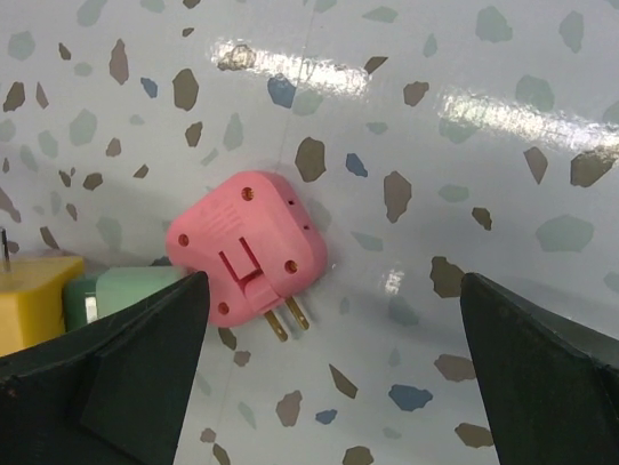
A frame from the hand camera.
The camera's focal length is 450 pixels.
Determine the distance from point x=18, y=248 to point x=251, y=121.
a) 1.3 inches
b) 2.2 inches
c) 3.8 inches
d) 6.6 inches
Answer: d) 6.6 inches
Given 20 inches, is point x=251, y=121 nearer the camera than that?
a) No
b) Yes
Answer: b) Yes
Say how far point x=488, y=336 is from point x=276, y=150.
a) 12.9 inches
b) 4.8 inches
c) 7.9 inches
Answer: b) 4.8 inches
What is the Euclidean distance between point x=599, y=219 and point x=109, y=230?
a) 4.6 inches
b) 9.0 inches
c) 6.4 inches
Answer: b) 9.0 inches
Estimate how far from the lens point x=275, y=254 is.
a) 2.3 inches
b) 7.5 inches
c) 13.6 inches
d) 4.2 inches
Answer: b) 7.5 inches
Quick one: point x=109, y=230 or point x=599, y=219, which is farther out from the camera?
a) point x=599, y=219
b) point x=109, y=230
Answer: b) point x=109, y=230
Looking at this photo, what's the depth of point x=488, y=336?
a) 4.7 inches
b) 17.1 inches
c) 11.1 inches
d) 7.2 inches
Answer: a) 4.7 inches
Point x=18, y=248 or point x=276, y=150, farther from camera?
a) point x=276, y=150
b) point x=18, y=248
Answer: b) point x=18, y=248
